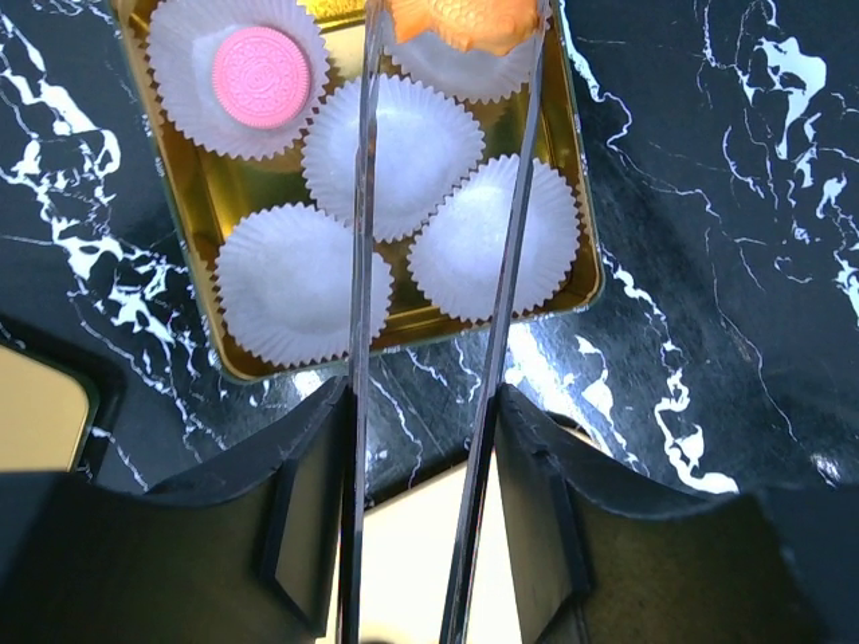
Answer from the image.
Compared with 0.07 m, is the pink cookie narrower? Yes.
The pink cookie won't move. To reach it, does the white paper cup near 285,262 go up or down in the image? Up.
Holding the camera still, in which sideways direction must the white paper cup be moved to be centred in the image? Right.
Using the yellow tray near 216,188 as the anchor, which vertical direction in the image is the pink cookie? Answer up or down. Up.
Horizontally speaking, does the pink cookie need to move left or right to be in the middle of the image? Right.
